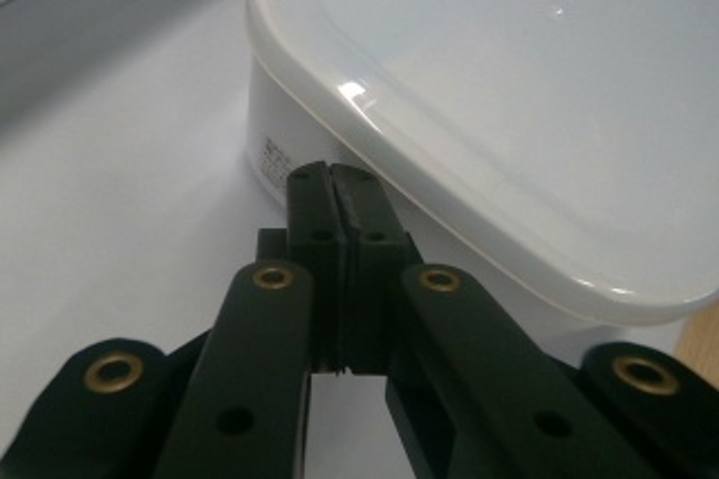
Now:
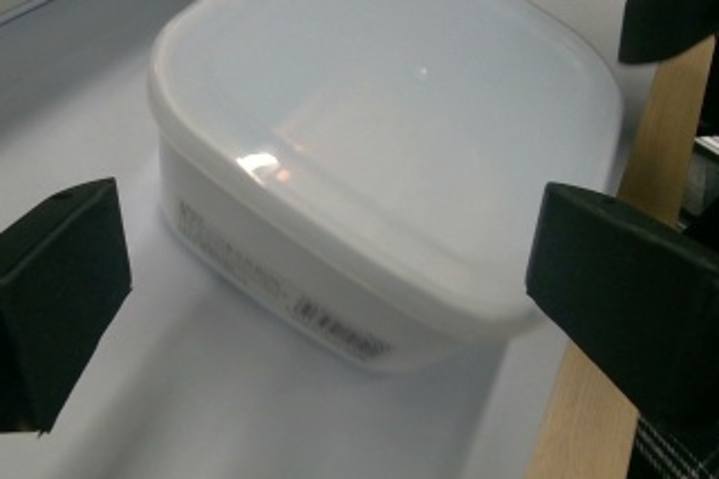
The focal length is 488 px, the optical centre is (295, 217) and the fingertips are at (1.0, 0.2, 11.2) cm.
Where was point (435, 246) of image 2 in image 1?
[557, 203]
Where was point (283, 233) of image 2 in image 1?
[375, 175]
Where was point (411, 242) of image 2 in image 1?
[528, 195]
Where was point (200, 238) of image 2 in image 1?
[283, 180]
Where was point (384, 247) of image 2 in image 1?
[497, 196]
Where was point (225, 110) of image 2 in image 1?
[324, 34]
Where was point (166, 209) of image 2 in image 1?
[250, 150]
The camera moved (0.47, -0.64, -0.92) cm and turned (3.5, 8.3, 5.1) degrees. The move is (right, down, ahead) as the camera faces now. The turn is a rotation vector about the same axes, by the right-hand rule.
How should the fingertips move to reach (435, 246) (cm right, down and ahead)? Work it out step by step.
Match in image 1: (557, 203)
Lens distortion: small
With the camera's turn undone = (557, 203) rotated by (-3.5, -8.3, -5.1) degrees = (471, 214)
Disparity in x = 471 - 435 = 36 px
Pixels from centre = 471 - 295 = 176 px
Depth = (focal length * move right - pixels from centre * move ahead) / disparity = (488 * 0.47 - 176 * (-0.92)) / 36 = (229.36 - (-161.92)) / 36 = 391.28 / 36 = 10.9 cm
Right of the camera = (x - centre x) * depth / focal length = (435 - 295) * 10.9 / 488 = 3.1 cm
Down from the camera = (y - centre y) * depth / focal length = (246 - 217) * 10.9 / 488 = 0.6 cm
From the fingertips = (right, down, depth) - fingertips = (3.1, 0.6, 10.9) - (1.0, 0.2, 11.2) = (2.1, 0.4, -0.3) cm
Would closing now pinch that exact spot? maybe
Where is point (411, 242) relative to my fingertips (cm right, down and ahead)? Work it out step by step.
Match in image 1: (528, 195)
Lens distortion: small
With the camera's turn undone = (528, 195) rotated by (-3.5, -8.3, -5.1) degrees = (445, 209)
Disparity in x = 445 - 411 = 34 px
Pixels from centre = 445 - 295 = 150 px
Depth = (focal length * move right - pixels from centre * move ahead) / disparity = (488 * 0.47 - 150 * (-0.92)) / 34 = (229.36 - (-138)) / 34 = 367.36 / 34 = 10.8 cm
Right of the camera = (x - centre x) * depth / focal length = (411 - 295) * 10.8 / 488 = 2.6 cm
Down from the camera = (y - centre y) * depth / focal length = (242 - 217) * 10.8 / 488 = 0.6 cm
From the fingertips = (right, down, depth) - fingertips = (2.6, 0.6, 10.8) - (1.0, 0.2, 11.2) = (1.6, 0.4, -0.4) cm
Would closing now pinch that exact spot? yes
